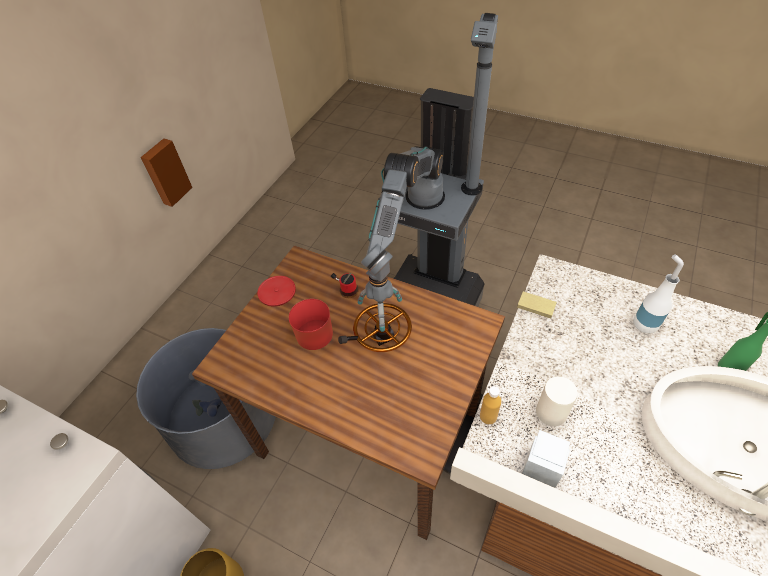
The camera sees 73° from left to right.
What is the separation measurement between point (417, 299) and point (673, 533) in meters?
1.10

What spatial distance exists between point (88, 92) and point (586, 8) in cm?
306.1

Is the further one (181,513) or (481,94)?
(181,513)

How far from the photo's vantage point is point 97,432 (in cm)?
263.7

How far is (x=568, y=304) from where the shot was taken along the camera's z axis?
1.95 meters

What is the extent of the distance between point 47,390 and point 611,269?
3176 mm

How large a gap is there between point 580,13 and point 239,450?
11.327ft

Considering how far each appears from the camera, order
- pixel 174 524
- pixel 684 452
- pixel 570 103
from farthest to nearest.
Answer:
pixel 570 103 > pixel 174 524 > pixel 684 452

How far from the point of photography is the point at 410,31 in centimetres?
411.0

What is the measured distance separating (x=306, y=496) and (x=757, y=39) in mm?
3696

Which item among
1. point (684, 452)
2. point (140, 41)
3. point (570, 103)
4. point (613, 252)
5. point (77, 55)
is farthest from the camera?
point (570, 103)

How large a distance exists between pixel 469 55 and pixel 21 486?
388.3cm

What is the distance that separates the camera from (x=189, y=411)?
267.2 cm

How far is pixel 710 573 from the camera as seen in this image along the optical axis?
127.6 cm

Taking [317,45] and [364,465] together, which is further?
[317,45]

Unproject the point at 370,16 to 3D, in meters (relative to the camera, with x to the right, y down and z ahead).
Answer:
(-0.109, -2.188, 4.169)

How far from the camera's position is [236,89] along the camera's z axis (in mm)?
3149

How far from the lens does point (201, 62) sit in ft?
9.29

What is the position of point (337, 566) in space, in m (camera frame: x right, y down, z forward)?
(-0.197, 1.181, 2.193)

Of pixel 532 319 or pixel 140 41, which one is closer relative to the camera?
pixel 532 319

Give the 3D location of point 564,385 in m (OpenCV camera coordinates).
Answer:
(0.551, 0.297, 1.578)

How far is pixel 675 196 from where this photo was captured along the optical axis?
3515 mm

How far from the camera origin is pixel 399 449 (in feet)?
5.44
